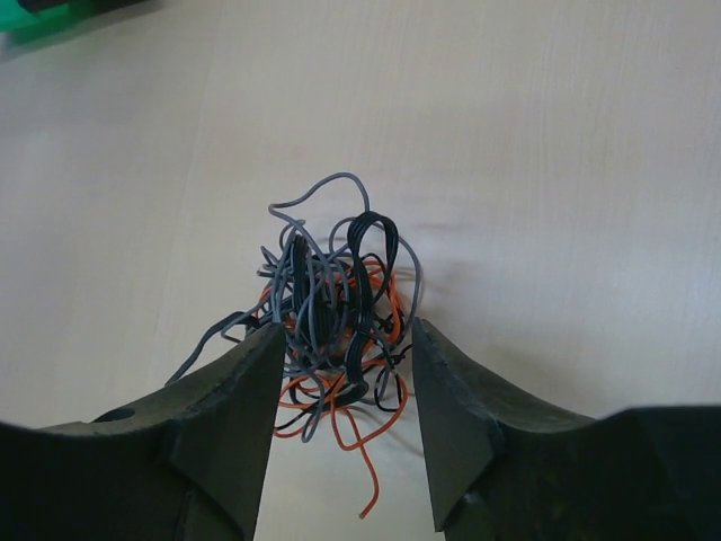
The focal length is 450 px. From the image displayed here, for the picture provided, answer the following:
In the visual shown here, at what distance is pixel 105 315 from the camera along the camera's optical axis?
30.7 centimetres

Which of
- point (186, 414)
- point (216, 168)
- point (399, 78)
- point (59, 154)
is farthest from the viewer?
point (59, 154)

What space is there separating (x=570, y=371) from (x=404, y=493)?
0.091 metres

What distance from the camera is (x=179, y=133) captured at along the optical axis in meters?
0.297

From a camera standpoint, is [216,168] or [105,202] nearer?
[216,168]

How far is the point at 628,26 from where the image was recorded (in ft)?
0.605

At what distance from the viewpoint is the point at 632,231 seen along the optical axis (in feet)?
0.572

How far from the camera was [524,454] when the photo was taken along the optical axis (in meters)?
0.046

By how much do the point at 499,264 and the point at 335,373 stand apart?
0.085m

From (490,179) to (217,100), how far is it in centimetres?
18.6

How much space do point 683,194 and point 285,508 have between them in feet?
0.751

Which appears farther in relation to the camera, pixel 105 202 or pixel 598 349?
pixel 105 202

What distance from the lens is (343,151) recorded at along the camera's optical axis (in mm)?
238

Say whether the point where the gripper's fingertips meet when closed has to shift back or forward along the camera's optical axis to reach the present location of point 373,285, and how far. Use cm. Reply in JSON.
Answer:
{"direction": "forward", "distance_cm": 3.2}

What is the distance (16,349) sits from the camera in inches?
13.70

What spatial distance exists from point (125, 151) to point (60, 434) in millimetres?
329

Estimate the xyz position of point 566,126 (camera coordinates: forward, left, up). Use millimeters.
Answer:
(190, -88, 63)

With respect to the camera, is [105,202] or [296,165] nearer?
[296,165]

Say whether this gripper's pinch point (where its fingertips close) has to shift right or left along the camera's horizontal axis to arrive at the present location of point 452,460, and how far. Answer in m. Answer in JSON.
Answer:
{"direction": "right", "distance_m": 0.022}

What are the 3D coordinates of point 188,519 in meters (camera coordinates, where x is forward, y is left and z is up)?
(0.069, 0.027, -0.039)

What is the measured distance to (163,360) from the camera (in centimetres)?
27.7

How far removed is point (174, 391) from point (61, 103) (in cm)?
38.7

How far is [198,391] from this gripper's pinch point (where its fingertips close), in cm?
6.8

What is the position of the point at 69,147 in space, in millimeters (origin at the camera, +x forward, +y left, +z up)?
(352, 235, 101)

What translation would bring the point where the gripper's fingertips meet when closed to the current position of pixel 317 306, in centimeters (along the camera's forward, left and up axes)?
(1.6, 1.2, 0.7)

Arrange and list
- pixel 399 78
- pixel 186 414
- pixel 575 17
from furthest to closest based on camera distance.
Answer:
pixel 399 78 → pixel 575 17 → pixel 186 414

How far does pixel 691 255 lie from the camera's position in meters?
0.165
